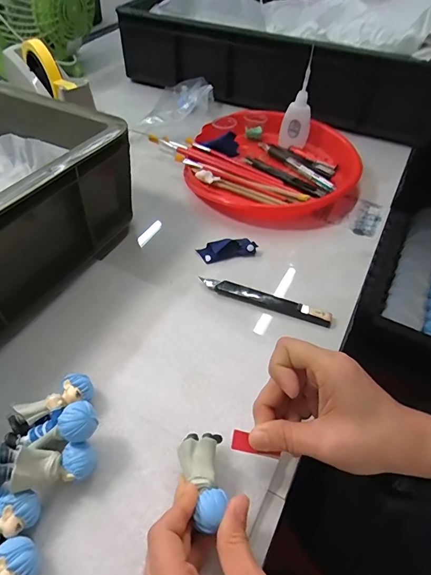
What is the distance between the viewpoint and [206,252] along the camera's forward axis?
0.437m

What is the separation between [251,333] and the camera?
1.213ft

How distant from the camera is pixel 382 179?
1.896 ft

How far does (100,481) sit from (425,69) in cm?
65.3

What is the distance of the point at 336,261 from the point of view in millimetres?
442

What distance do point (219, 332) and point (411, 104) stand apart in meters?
0.486

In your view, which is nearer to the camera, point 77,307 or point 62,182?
point 62,182

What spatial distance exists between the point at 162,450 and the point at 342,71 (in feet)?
2.117

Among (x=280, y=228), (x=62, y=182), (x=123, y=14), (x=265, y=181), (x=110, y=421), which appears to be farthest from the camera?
(x=123, y=14)

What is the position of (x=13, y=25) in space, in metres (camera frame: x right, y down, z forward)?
(-0.349, -0.452, 0.653)

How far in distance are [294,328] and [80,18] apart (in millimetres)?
715

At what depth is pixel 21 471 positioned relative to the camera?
0.246 metres

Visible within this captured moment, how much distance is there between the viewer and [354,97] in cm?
65.7

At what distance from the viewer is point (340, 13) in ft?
2.138

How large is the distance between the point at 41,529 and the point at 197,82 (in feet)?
2.232

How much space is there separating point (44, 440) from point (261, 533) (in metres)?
0.165

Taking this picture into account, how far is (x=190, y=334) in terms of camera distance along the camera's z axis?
0.364m

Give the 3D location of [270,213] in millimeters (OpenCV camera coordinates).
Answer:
(67, -91, 465)

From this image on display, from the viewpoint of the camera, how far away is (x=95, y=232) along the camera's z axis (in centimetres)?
40.6

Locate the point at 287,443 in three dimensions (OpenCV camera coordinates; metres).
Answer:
(0.047, 0.102, 0.248)

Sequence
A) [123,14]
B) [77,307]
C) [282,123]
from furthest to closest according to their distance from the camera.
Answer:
[123,14] → [282,123] → [77,307]

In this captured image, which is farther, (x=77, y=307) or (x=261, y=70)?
(x=261, y=70)
